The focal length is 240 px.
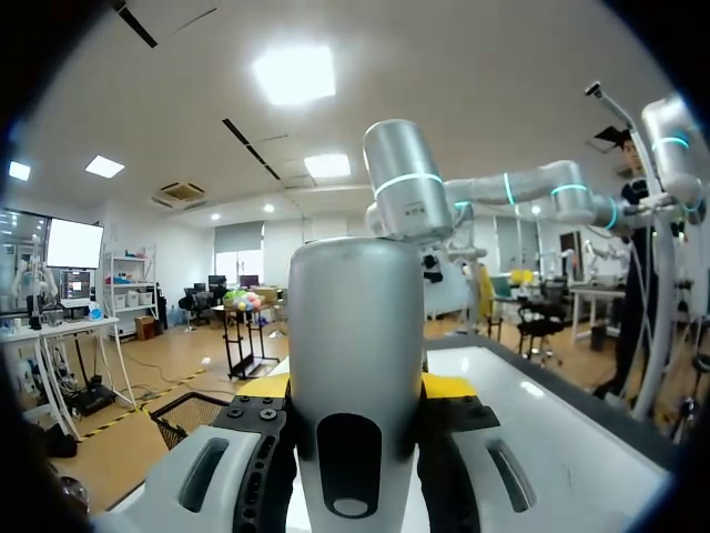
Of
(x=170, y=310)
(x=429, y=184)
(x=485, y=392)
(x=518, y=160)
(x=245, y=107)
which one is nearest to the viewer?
(x=429, y=184)

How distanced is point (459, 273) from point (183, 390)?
241.5 centimetres

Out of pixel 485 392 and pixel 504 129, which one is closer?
pixel 485 392

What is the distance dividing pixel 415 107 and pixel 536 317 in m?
2.620

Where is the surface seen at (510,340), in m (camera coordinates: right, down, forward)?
(2.028, 0.887, 2.618)

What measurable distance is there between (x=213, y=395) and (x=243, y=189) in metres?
3.408

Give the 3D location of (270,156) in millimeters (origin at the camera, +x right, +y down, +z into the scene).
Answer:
(-1208, -1585, 2692)

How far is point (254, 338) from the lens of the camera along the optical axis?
335.5 cm

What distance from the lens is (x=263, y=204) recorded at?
14.077 feet

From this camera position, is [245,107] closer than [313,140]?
Yes

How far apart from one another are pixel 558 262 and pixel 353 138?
4925mm

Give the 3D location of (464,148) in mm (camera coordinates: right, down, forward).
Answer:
(1396, -1701, 2614)

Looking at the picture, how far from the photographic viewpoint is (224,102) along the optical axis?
145.3cm

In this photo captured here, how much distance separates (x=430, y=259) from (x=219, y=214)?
5355 mm

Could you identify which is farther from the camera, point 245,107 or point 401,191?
point 245,107

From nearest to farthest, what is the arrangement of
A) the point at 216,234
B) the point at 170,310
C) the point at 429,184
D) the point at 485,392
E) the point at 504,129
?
1. the point at 429,184
2. the point at 485,392
3. the point at 504,129
4. the point at 170,310
5. the point at 216,234

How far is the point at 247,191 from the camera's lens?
149.17 inches

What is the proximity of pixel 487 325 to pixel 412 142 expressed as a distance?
2.578 m

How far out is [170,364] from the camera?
6.590 ft

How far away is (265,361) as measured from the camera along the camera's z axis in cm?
256.4

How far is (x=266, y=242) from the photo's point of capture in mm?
4942

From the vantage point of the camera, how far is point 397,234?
28.3 cm

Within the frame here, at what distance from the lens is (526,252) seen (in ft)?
13.427
